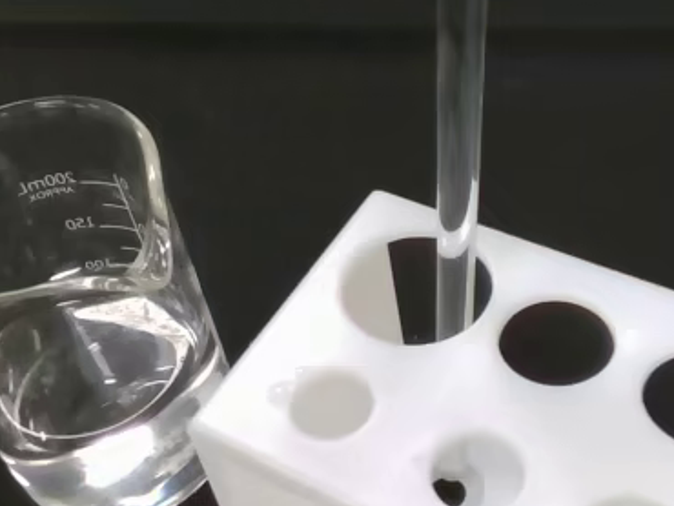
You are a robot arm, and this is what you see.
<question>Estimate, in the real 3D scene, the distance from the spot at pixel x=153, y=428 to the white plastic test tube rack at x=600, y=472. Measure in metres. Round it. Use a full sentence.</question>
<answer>The direct distance between the spot at pixel x=153, y=428 and the white plastic test tube rack at x=600, y=472 works out to 0.12 m.</answer>
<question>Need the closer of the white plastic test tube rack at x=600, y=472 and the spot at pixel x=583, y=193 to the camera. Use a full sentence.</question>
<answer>Of the white plastic test tube rack at x=600, y=472 and the spot at pixel x=583, y=193, the lower depth value goes to the white plastic test tube rack at x=600, y=472.</answer>
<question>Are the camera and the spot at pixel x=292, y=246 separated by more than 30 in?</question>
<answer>Nope.</answer>
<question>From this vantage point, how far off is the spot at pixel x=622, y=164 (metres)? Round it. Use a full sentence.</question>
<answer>The camera is separated from the spot at pixel x=622, y=164 by 0.36 m.</answer>
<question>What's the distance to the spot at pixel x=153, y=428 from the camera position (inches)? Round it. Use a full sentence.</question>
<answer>The spot at pixel x=153, y=428 lies at roughly 11 in from the camera.</answer>
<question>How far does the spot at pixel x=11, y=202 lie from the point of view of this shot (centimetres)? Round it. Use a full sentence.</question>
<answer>The camera is separated from the spot at pixel x=11, y=202 by 29 cm.</answer>
